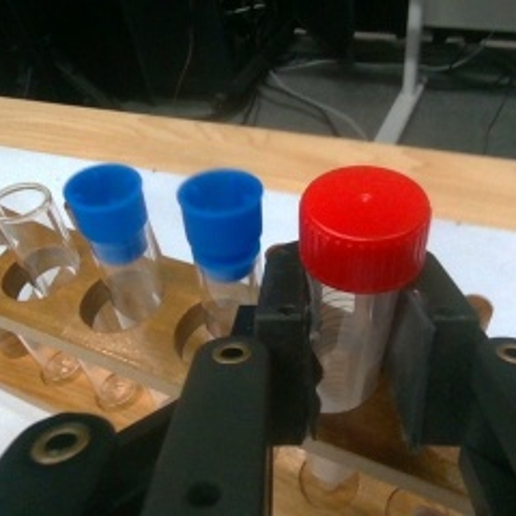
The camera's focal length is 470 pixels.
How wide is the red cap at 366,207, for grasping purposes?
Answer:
Around 18 millimetres
